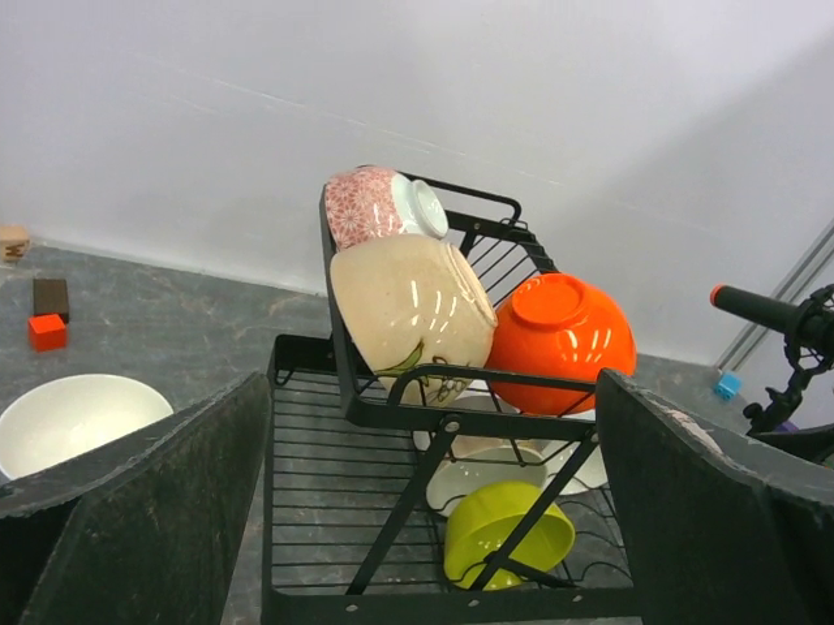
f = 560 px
Operator: Operator question: is the lime green bowl at pixel <491, 508> on the right of the gripper?
A. No B. Yes
Robot: B
Operator: Operator question: is the white bowl at pixel <81, 410> on the right of the gripper?
A. Yes B. No
Robot: B
